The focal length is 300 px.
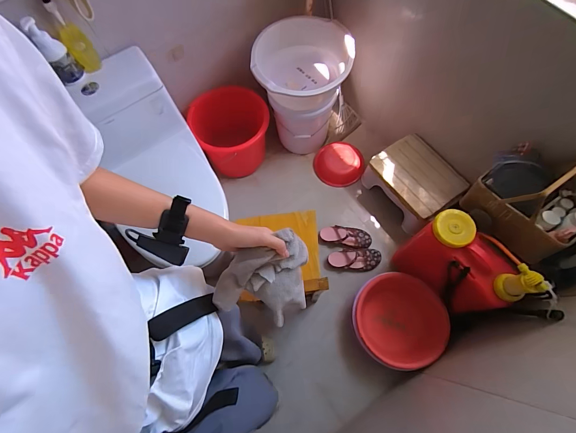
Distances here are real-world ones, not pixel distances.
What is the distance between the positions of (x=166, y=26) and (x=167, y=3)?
0.076 meters

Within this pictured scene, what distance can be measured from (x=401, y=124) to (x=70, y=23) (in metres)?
1.490

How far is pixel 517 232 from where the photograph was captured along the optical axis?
0.934 m

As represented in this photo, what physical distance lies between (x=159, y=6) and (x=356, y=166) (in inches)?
40.05

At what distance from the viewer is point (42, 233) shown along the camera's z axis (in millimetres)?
189

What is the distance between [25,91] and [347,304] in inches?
50.74

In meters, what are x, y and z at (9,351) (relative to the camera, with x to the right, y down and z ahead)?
(-0.167, 0.081, 0.182)

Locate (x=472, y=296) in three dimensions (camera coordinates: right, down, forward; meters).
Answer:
(0.607, 0.261, 1.001)

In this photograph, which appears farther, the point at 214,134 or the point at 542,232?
the point at 214,134

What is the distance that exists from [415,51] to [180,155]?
1144 millimetres

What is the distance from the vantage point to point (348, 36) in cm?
121.1

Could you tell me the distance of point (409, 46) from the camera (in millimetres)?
1392

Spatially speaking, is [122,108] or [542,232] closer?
[542,232]

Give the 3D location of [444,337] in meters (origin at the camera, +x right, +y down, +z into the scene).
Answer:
(0.580, 0.448, 1.132)

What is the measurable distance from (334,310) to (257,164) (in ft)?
2.709

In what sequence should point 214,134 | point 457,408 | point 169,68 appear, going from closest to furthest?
point 457,408, point 169,68, point 214,134

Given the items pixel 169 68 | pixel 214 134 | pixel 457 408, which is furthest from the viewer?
pixel 214 134

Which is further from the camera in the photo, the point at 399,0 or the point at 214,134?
the point at 214,134

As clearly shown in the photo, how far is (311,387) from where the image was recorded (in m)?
1.230

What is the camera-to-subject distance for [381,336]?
124.2 centimetres

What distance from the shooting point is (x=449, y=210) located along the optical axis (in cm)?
100.4

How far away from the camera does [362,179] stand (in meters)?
1.519

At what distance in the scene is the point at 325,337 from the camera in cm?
129.9
